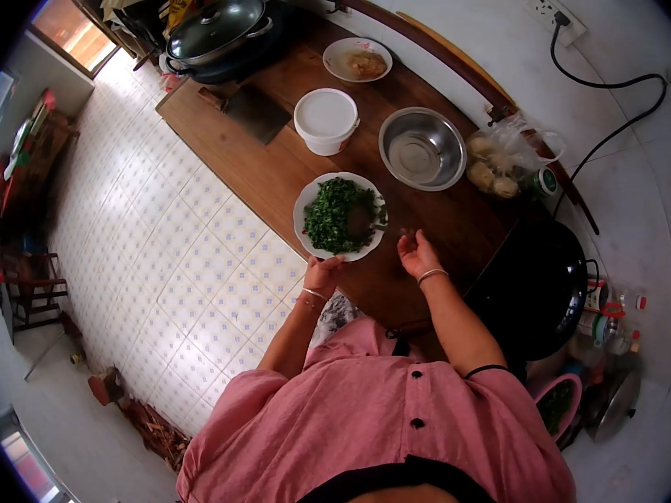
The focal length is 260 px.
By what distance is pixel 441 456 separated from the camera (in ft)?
0.490

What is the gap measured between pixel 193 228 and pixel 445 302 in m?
1.455

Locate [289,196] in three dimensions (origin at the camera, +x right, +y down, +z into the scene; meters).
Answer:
(-0.110, -0.133, 0.607)

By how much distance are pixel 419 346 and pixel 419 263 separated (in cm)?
21.4

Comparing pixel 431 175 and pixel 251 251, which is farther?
pixel 251 251

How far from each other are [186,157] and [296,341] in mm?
1498

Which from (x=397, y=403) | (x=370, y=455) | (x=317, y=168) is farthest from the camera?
(x=317, y=168)

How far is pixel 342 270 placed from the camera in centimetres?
56.9

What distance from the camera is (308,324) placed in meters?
0.479

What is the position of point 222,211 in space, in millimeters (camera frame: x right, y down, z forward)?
(-647, -231, 1369)

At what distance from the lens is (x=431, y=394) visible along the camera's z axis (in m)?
0.237

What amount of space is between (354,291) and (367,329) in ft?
0.382

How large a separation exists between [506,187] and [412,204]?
10.10 inches

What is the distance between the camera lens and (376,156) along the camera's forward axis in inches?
23.81

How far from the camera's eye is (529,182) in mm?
494

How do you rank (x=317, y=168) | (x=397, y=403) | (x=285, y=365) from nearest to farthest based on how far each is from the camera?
(x=397, y=403), (x=285, y=365), (x=317, y=168)

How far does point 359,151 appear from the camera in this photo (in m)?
0.605

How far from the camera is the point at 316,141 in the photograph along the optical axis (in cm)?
48.7

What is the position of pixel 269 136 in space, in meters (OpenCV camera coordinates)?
(-0.171, -0.294, 0.601)

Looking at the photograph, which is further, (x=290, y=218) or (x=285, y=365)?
(x=290, y=218)

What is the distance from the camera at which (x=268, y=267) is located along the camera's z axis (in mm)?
1372

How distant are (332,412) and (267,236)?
123.1 centimetres

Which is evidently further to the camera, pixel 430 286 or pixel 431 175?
pixel 431 175
